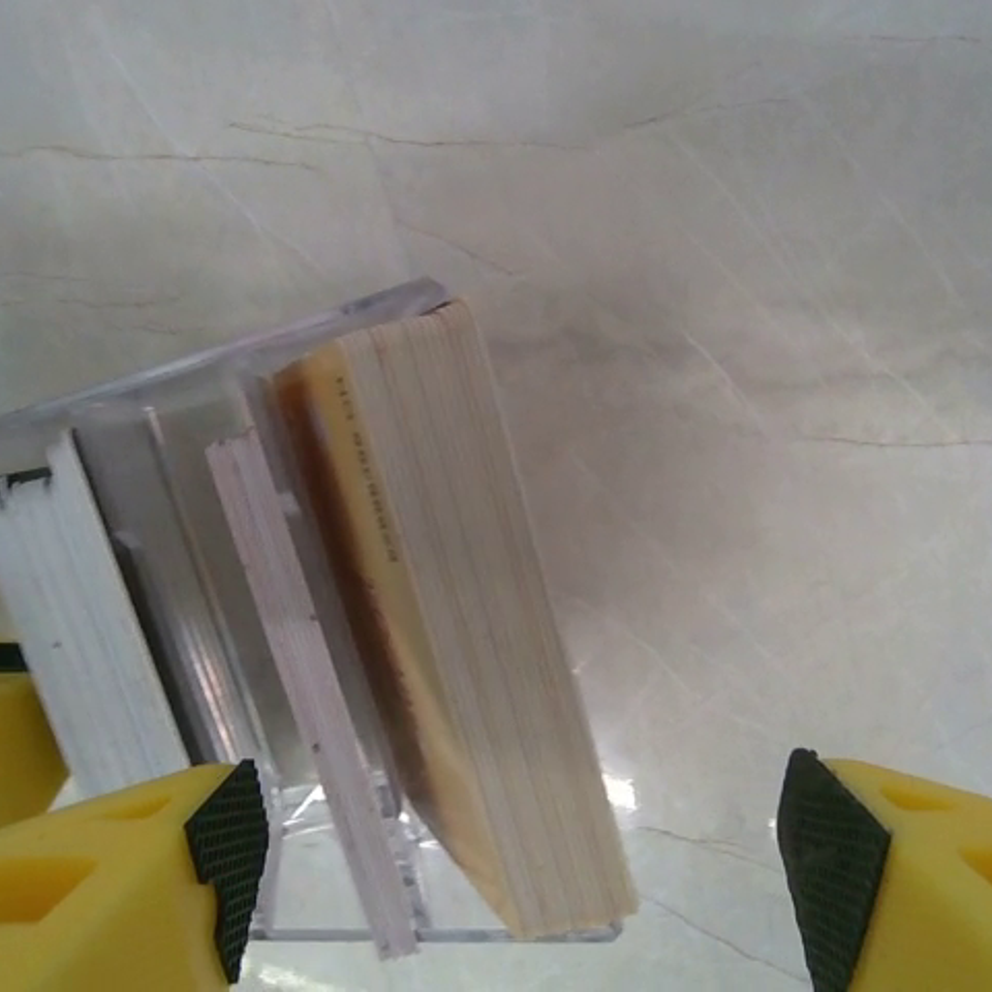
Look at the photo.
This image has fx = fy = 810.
Question: From the gripper's perspective, how far above or below its aim is the tan-edged cards at pixel <457, 621>, in millimeters?
Answer: 15 mm up

Question: Compute the distance along the gripper's forward axis from the finger tips to the tan-edged cards at pixel <457, 621>.
[A] 57 mm
[B] 15 mm
[C] 29 mm
[D] 111 mm
Answer: B

